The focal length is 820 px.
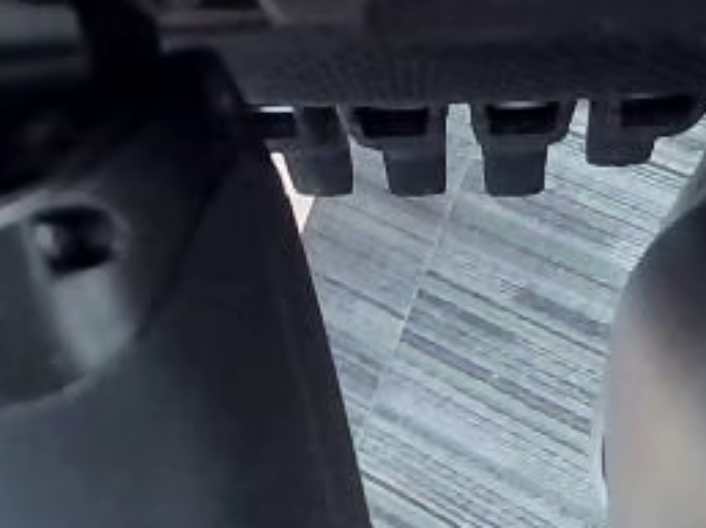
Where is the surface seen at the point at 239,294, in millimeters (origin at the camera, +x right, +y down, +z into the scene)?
(-8, 2, 61)

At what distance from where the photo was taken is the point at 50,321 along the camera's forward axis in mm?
51

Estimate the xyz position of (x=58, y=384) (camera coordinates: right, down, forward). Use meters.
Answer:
(-0.018, 0.007, 0.052)

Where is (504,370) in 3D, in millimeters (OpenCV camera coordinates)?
(116, 81, 618)

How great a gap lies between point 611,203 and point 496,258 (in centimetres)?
9.3

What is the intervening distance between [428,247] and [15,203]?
596 millimetres

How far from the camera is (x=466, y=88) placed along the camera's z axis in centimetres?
7.7

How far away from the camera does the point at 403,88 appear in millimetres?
76

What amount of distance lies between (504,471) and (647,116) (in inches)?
21.83

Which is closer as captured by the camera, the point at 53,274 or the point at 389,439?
the point at 53,274

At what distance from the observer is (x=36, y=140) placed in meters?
0.056

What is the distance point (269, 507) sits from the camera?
0.210ft

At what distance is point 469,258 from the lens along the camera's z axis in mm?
623

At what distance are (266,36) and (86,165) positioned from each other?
0.020 meters

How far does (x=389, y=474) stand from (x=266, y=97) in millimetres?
615

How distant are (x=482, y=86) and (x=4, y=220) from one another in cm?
4.4

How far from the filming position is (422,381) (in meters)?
0.648

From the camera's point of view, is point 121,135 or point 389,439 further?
point 389,439

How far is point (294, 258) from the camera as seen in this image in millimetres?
72

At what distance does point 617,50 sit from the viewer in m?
0.069
